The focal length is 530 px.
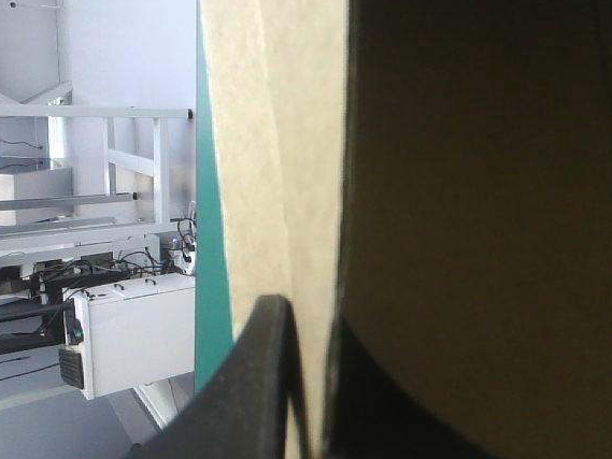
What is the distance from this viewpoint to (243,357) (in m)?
0.090

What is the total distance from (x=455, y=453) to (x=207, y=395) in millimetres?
35

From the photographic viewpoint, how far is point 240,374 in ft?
0.278

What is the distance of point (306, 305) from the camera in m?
0.099

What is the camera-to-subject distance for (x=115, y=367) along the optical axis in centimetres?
222.0

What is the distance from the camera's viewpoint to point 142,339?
2270mm

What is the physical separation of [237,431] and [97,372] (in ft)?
7.658

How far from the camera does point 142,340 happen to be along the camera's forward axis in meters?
2.271

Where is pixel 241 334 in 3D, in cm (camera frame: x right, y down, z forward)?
(-1.2, 1.9, 9.8)

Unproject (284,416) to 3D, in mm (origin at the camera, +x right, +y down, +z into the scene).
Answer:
(-4, 31, 91)

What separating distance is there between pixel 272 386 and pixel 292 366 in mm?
20

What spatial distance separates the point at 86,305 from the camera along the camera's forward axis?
2117 mm

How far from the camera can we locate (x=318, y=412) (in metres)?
0.087

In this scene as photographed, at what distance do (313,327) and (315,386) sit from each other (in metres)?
0.012

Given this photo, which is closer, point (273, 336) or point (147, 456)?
point (147, 456)

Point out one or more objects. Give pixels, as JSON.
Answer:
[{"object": "board", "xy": [265, 153]}]

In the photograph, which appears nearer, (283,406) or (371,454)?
(371,454)
